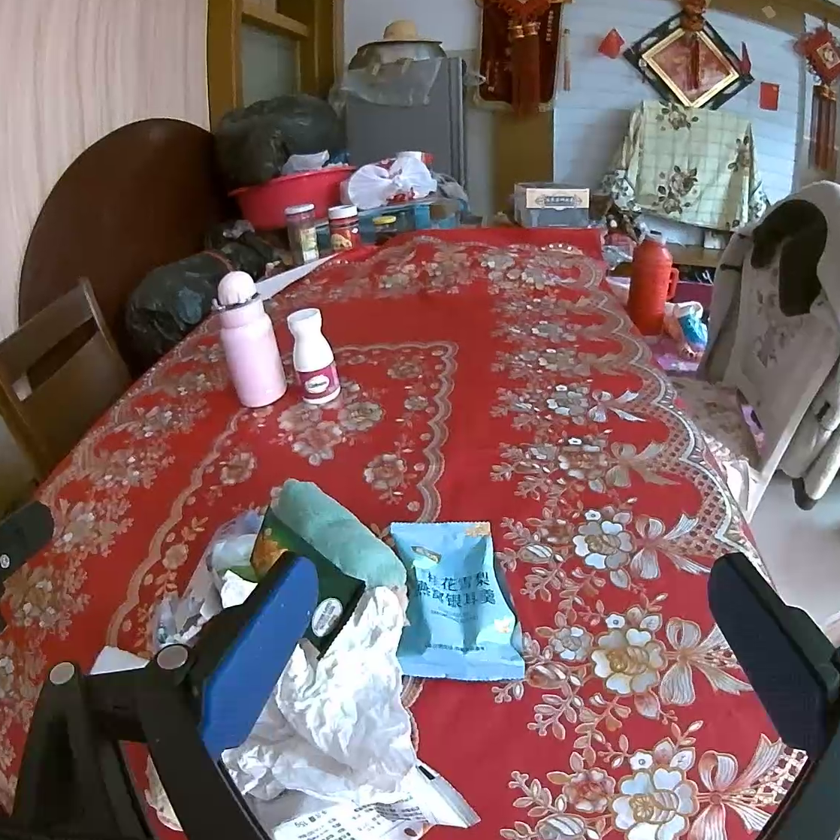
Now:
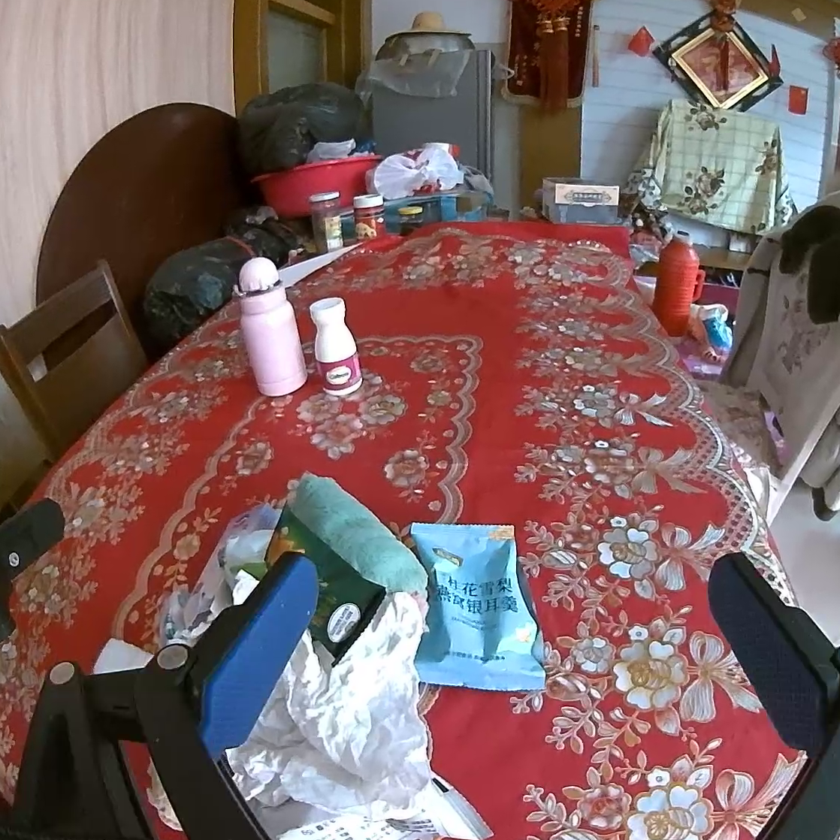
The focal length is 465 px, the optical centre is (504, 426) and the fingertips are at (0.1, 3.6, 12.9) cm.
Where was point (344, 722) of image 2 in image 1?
[331, 713]
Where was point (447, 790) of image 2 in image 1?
[433, 777]
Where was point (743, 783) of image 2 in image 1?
[727, 763]
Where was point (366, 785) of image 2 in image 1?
[355, 773]
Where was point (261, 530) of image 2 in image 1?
[246, 534]
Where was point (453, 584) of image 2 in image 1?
[432, 579]
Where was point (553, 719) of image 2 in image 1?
[534, 706]
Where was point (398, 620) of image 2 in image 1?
[379, 614]
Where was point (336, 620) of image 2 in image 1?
[320, 614]
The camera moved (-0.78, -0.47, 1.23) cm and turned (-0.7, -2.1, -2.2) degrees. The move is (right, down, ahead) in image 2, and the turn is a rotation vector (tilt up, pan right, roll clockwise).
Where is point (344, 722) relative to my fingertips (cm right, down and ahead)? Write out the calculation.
Match in image 1: (331, 713)
Lens distortion: too large to triangulate
Depth by eye: about 18.5 cm
Right of the camera: about -7.9 cm
Down from the camera: about 14.6 cm
Offset = (right, down, depth) - fingertips = (-7.9, 14.6, 18.5) - (0.1, 3.6, 12.9) = (-8.0, 11.0, 5.6) cm
Would closing now pinch that exact spot? no
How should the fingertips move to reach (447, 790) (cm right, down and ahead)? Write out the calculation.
Match in image 1: (433, 777)
Lens distortion: too large to triangulate
Depth by eye: about 17.9 cm
Right of the camera: about -2.9 cm
Down from the camera: about 18.2 cm
Offset = (right, down, depth) - fingertips = (-2.9, 18.2, 17.9) - (0.1, 3.6, 12.9) = (-3.0, 14.6, 5.0) cm
Would closing now pinch that exact spot? no
